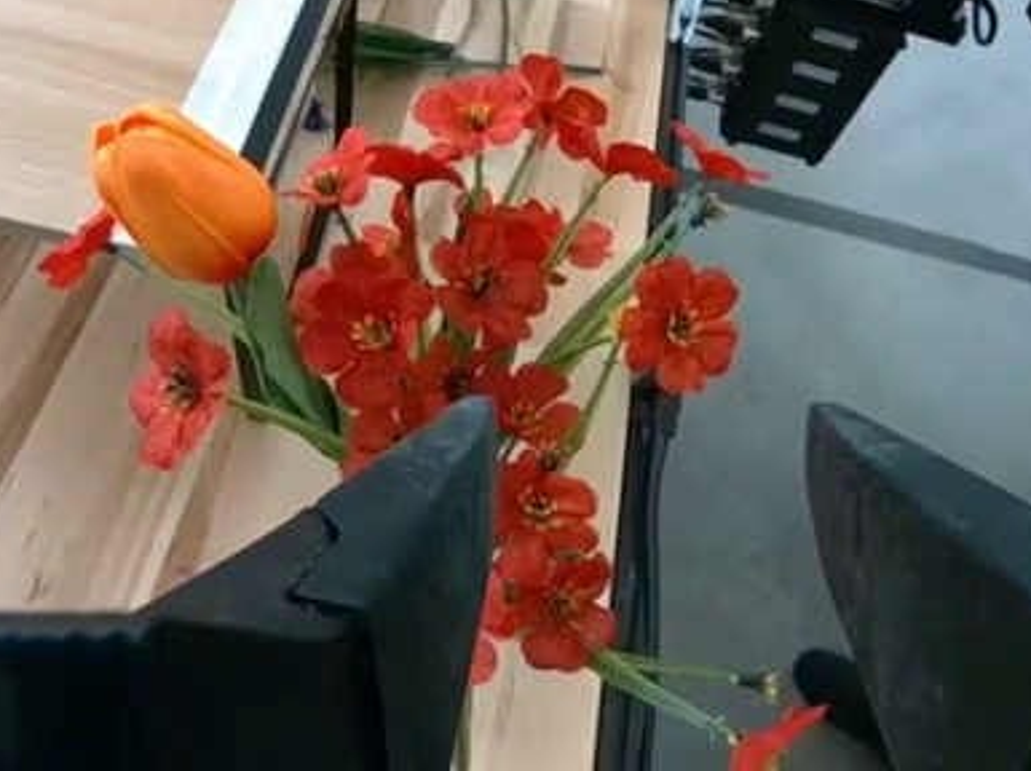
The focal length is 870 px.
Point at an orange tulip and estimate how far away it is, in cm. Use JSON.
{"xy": [188, 196], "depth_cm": 19.2}
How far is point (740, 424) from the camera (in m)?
1.507
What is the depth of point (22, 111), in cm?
37.1
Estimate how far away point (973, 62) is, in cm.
222.7
